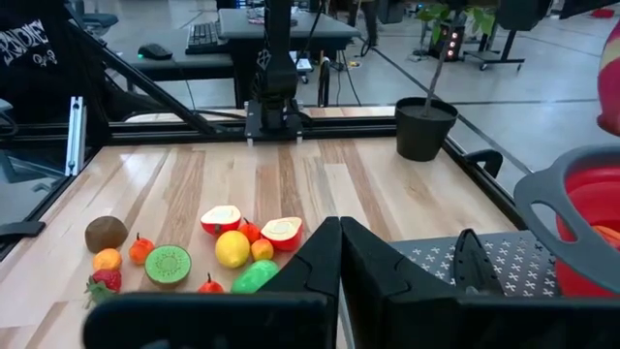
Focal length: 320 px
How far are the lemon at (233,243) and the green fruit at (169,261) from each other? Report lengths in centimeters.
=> 7.7 cm
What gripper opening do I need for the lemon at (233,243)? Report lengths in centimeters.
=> 4.2 cm
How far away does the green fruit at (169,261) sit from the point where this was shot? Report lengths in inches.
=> 14.6 in
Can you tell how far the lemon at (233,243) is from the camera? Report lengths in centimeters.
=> 39.1 cm
